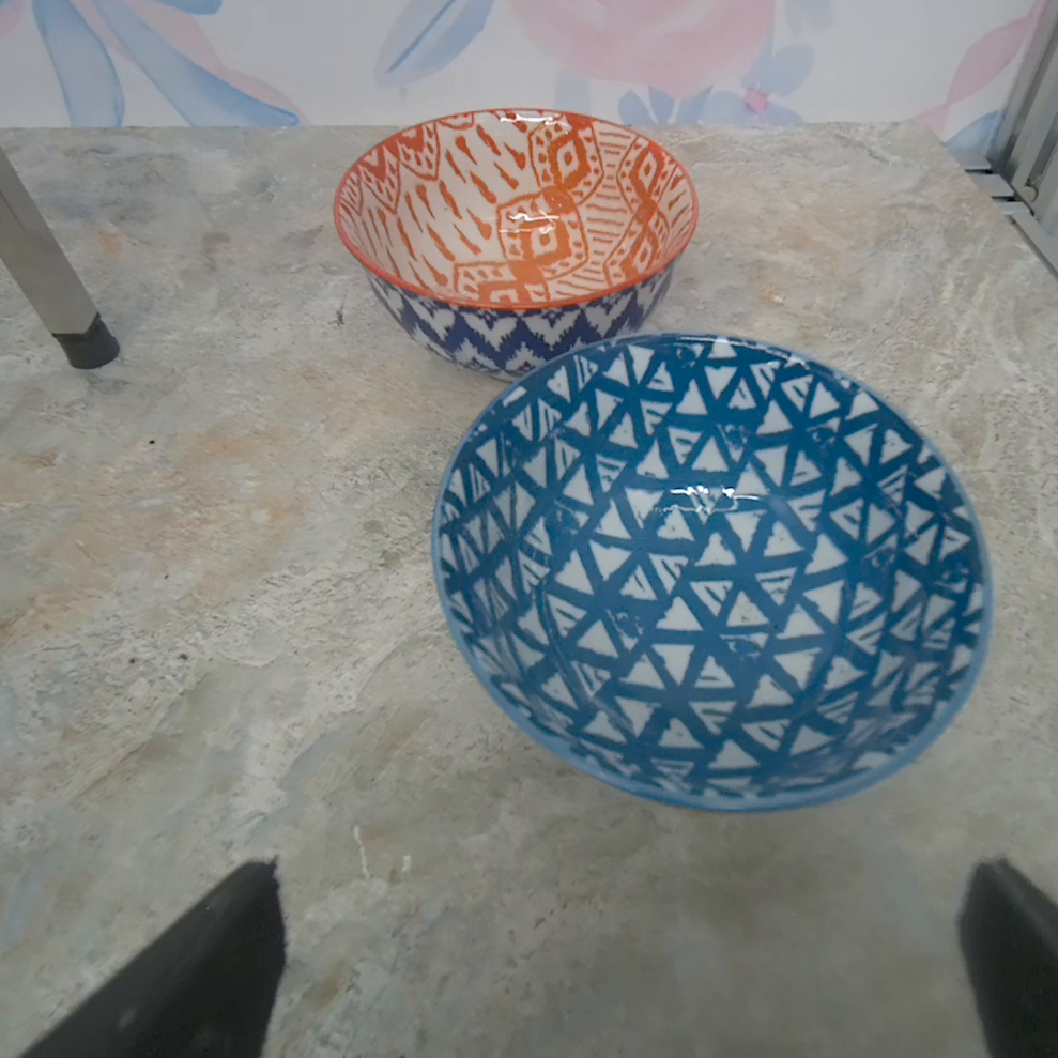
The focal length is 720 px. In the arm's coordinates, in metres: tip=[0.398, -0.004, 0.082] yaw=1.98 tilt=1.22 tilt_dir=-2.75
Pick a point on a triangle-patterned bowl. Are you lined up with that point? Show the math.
Triangle-patterned bowl: at (714, 575)
Spot straight below the gripper: (600, 1013)
Error right in the picture ≈ 0.031 m
Error up in the picture ≈ 0.093 m
Picture right, in the arm's axes = (cos(yaw), sin(yaw)) = (cos(1.98), sin(1.98)) = (-0.398, 0.917)
Picture up, in the arm's axes = (-sin(yaw), cos(yaw)) = (-0.917, -0.398)
Move = error right × picture right + error up × picture up = 0.031 × (-0.398, 0.917) + 0.093 × (-0.917, -0.398) = (-0.098, -0.009) m
New position = tip + move = (0.398, -0.004) + (-0.098, -0.009) = (0.300, -0.013) m
Length of the move = √((-0.098)² + (-0.009)²) = 0.098 m
Lined up (within 0.02 m)? 0.098 ≥ 0.02, so no
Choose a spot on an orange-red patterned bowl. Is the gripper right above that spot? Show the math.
Orange-red patterned bowl: at (518, 205)
Spot straight below the gripper: (600, 1013)
Error right in the picture ≈ -0.036 m
Error up in the picture ≈ 0.246 m
Picture right, in the arm's axes = (cos(yaw), sin(yaw)) = (cos(1.98), sin(1.98)) = (-0.398, 0.917)
Picture up, in the arm's axes = (-sin(yaw), cos(yaw)) = (-0.917, -0.398)
Move = error right × picture right + error up × picture up = -0.036 × (-0.398, 0.917) + 0.246 × (-0.917, -0.398) = (-0.211, -0.131) m
New position = tip + move = (0.398, -0.004) + (-0.211, -0.131) = (0.187, -0.135) m
Length of the move = √((-0.211)² + (-0.131)²) = 0.248 m
Lined up (within 0.02 m)? 0.248 ≥ 0.02, so no
